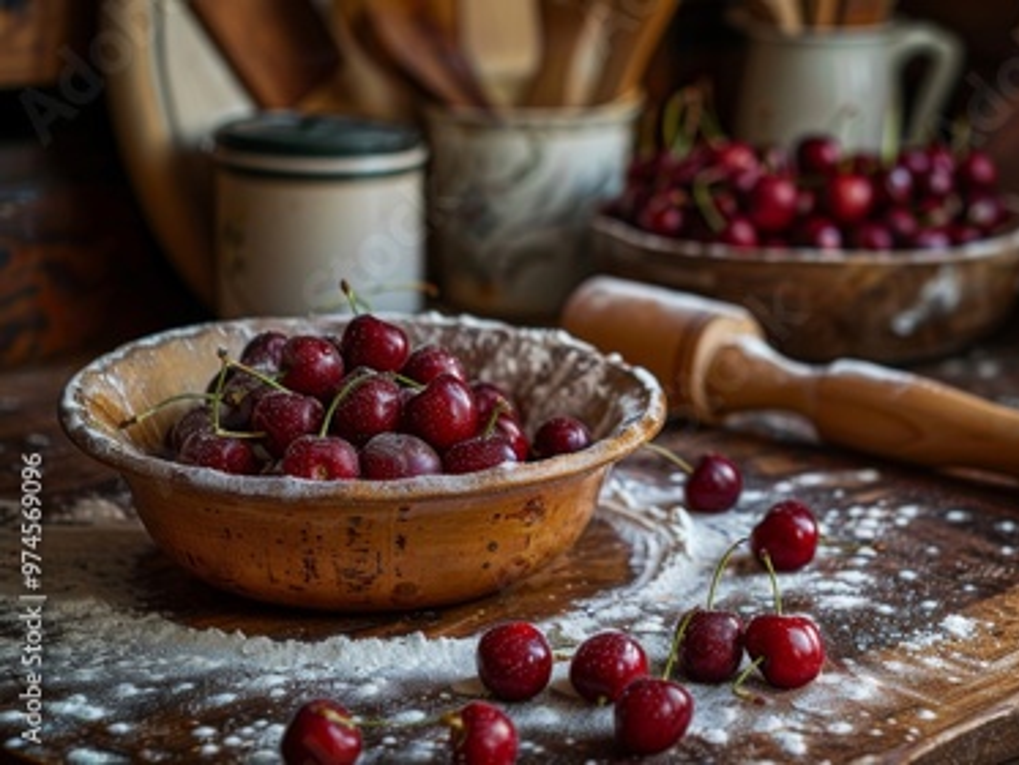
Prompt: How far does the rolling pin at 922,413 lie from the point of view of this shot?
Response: That's 128 cm.

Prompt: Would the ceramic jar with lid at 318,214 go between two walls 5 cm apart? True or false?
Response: False.

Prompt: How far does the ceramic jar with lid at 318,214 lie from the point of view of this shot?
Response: About 140 cm from the camera.

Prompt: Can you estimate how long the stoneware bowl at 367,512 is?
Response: About 21 cm, I think.

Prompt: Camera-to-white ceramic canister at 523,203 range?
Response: Close to 149 cm.

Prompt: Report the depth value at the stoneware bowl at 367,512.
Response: Looks like 108 cm.

